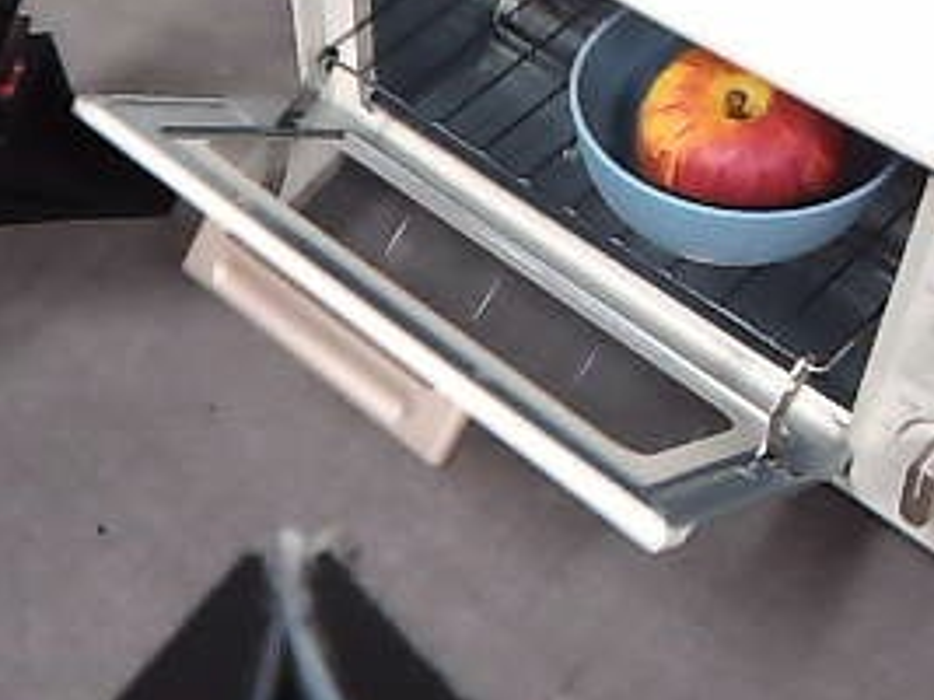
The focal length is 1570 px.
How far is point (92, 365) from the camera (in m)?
0.695
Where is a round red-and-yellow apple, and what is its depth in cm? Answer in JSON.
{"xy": [729, 134], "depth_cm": 56.4}
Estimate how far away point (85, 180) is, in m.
0.653
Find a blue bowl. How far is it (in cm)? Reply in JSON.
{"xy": [627, 47], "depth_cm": 60.9}
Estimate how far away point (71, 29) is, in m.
0.833
